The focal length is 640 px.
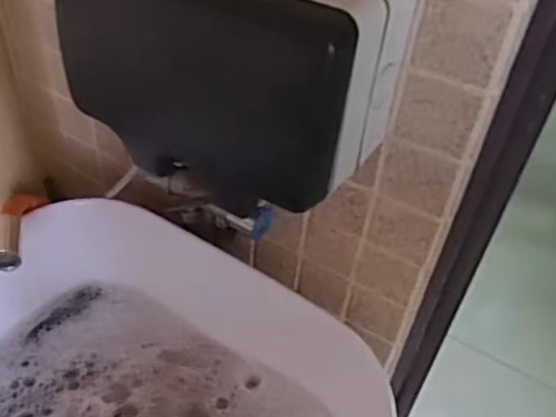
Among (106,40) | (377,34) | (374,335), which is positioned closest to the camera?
(377,34)

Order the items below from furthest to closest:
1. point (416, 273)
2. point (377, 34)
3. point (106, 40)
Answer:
point (416, 273) > point (106, 40) > point (377, 34)

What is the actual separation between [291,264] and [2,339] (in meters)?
0.283

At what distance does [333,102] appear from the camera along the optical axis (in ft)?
1.182

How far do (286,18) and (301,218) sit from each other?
0.718 feet

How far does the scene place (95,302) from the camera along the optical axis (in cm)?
61.4

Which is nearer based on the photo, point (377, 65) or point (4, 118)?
point (377, 65)

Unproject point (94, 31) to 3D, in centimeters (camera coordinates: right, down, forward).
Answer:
(-11.7, -11.3, 40.9)

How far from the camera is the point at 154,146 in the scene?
0.437 meters

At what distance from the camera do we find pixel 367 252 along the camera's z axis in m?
0.521

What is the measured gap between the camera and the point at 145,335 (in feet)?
1.929

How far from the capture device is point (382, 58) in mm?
373

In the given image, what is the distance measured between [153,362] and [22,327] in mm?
136

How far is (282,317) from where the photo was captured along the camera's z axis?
554mm

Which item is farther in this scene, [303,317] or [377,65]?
[303,317]

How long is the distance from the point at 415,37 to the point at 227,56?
10.9cm

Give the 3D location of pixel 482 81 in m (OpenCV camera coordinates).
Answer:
(0.114, -0.070, 0.395)

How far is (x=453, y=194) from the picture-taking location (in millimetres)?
451

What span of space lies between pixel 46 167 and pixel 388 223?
1.378 feet

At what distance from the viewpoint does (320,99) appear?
363 millimetres

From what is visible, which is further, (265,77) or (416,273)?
(416,273)

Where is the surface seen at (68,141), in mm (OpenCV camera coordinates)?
(-230, -74, 686)

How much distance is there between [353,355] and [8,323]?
0.325m
